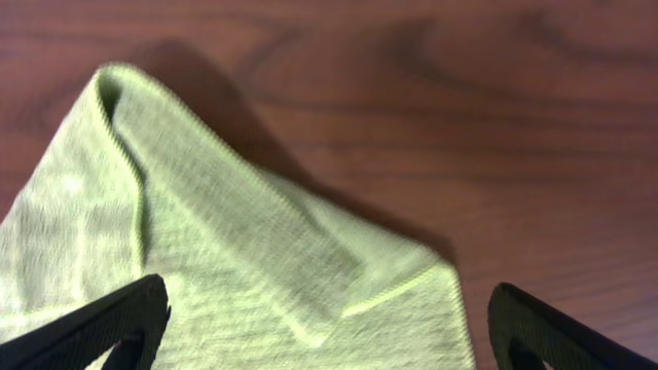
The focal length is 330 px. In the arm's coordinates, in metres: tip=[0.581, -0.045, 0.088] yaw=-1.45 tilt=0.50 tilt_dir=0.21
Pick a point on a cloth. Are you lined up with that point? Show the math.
Cloth: at (304, 291)
Spot straight below the gripper: (335, 258)
Offset right in the image ≈ -0.016 m
Offset up in the image ≈ -0.018 m
Image right, in the arm's axes = (cos(yaw), sin(yaw)) = (cos(-1.45), sin(-1.45)) = (0.121, -0.993)
Image up, in the arm's axes = (-sin(yaw), cos(yaw)) = (0.993, 0.121)
Move = offset right × image right + offset up × image up = -0.016 × (0.121, -0.993) + (-0.018) × (0.993, 0.121) = (-0.020, 0.014) m
Goal = tip + move = (0.581, -0.045) + (-0.020, 0.014) = (0.561, -0.031) m
Distance to move = √((-0.020)² + 0.014²) = 0.024 m
Lined up (within 0.02 m)? 0.024 ≥ 0.02, so no
